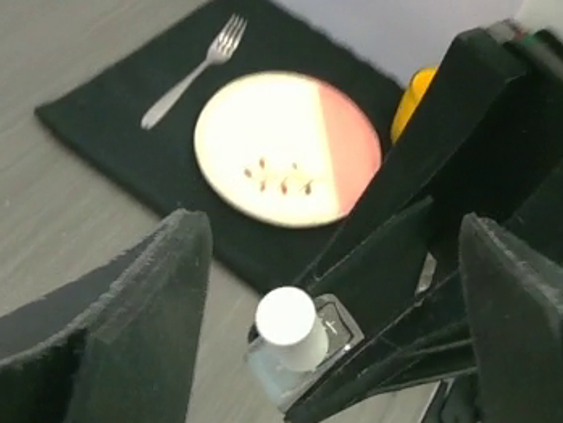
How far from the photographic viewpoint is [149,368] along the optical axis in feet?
0.34

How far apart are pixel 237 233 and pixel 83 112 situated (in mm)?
215

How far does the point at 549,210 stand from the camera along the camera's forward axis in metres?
0.16

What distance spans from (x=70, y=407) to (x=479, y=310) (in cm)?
7.9

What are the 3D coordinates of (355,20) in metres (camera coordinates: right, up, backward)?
(0.100, 0.258, -0.832)

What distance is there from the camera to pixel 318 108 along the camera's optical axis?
2.453 ft

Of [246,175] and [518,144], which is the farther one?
[246,175]

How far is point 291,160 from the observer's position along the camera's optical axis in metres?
0.70

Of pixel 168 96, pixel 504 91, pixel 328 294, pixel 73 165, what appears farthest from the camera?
pixel 168 96

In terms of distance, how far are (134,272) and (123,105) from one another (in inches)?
24.85

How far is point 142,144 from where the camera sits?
681 millimetres

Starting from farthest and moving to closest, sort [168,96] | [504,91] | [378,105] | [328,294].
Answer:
[378,105], [168,96], [328,294], [504,91]

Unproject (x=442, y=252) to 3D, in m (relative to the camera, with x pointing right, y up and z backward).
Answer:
(0.058, -0.015, -0.225)

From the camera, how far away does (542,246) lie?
16.2cm

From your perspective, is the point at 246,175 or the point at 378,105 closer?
the point at 246,175

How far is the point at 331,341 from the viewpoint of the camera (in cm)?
19.5

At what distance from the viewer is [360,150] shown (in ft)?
2.37

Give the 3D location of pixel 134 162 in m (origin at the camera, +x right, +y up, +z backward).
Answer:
(-0.149, 0.052, -0.666)

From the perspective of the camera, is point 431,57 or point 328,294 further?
point 431,57

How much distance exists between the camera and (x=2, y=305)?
57.9cm

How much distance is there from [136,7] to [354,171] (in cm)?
35.6

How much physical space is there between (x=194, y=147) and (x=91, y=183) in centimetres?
11.0

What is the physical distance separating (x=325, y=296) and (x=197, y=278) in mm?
74
